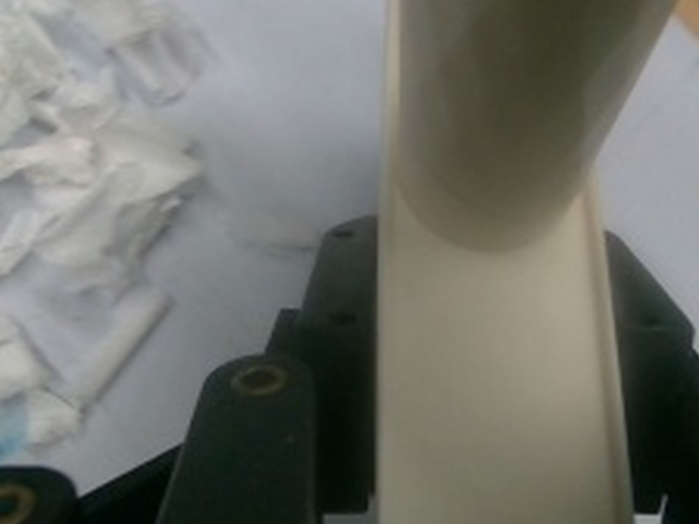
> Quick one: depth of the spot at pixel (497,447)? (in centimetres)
7.2
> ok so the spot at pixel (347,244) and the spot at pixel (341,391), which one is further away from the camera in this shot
spot at pixel (347,244)
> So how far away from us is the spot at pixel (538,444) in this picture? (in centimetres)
7.2
